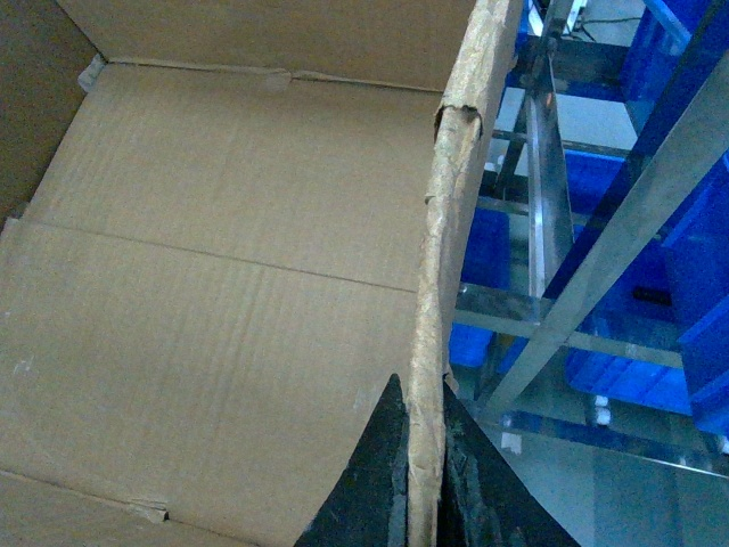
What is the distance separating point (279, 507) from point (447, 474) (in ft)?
0.652

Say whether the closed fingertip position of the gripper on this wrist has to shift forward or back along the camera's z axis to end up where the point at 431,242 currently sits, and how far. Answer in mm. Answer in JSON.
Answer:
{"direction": "back", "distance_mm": 24}

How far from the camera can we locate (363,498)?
64 millimetres

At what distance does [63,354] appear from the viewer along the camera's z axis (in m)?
0.277

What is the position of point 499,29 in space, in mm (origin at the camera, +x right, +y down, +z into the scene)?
(27, -54, 96)

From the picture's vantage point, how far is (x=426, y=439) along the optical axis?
0.074 metres

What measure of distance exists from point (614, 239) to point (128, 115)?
390mm

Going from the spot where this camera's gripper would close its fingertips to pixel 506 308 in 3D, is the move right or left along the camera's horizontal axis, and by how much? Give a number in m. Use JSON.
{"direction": "right", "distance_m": 0.139}

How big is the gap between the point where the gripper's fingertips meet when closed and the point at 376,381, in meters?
0.155

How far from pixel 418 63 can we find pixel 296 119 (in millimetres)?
91

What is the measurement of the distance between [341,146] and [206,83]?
0.120 m

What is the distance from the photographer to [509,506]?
63 millimetres

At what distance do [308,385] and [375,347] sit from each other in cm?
4.4

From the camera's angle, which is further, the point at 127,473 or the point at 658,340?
the point at 658,340

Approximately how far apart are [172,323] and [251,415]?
0.251 ft

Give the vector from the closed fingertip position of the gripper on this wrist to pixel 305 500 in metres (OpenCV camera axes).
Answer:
(-0.044, 0.092, 0.136)

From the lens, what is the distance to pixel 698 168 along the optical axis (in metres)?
0.291

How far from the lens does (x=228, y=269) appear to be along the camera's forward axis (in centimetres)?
28.4

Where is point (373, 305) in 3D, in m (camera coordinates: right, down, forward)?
(0.000, 0.014, 0.267)

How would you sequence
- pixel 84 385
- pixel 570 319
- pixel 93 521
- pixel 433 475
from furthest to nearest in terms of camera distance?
pixel 570 319 > pixel 84 385 > pixel 93 521 > pixel 433 475

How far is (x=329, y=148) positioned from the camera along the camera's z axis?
0.308 metres

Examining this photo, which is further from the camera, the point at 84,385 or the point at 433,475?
the point at 84,385

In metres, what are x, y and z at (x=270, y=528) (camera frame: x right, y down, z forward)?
(-0.054, 0.129, 0.236)

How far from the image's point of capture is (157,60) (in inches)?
13.55

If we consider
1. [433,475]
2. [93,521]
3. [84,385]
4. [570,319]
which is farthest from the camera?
[570,319]

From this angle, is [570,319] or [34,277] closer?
[34,277]

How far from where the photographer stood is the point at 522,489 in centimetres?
6.6
